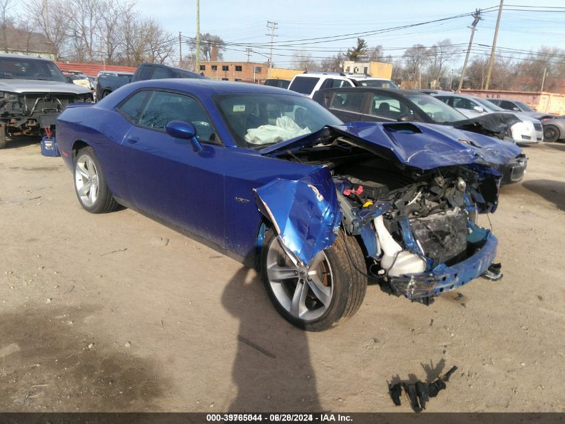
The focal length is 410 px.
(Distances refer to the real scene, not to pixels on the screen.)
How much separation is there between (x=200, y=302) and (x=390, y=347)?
148cm

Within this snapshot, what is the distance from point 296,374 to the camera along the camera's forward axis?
8.29 ft

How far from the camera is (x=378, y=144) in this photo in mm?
2691

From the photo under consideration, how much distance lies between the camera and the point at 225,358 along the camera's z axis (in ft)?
8.70

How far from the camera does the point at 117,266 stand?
3.83 meters

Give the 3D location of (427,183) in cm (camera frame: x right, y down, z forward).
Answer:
(115, -22, 326)

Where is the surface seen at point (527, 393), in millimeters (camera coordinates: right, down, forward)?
(1445, 1067, 2434)

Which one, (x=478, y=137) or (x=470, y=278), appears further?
(x=478, y=137)

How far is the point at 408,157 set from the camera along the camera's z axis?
267 centimetres

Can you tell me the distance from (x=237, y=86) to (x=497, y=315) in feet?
10.1

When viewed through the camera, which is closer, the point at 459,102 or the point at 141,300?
the point at 141,300

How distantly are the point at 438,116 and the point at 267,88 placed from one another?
4.22 meters

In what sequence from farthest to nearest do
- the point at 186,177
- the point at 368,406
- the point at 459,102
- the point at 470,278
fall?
the point at 459,102
the point at 186,177
the point at 470,278
the point at 368,406

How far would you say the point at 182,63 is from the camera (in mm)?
48562

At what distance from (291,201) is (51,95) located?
27.1ft

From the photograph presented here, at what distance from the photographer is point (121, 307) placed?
3.18m

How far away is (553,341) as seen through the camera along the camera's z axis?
9.62 feet

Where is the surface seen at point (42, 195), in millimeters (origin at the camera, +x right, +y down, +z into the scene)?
(-3329, -223, 5730)

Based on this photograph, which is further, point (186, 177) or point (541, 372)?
point (186, 177)

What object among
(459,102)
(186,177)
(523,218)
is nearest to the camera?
(186,177)

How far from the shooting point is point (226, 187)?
3152mm

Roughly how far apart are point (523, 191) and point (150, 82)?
652cm

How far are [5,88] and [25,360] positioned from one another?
7.86 m
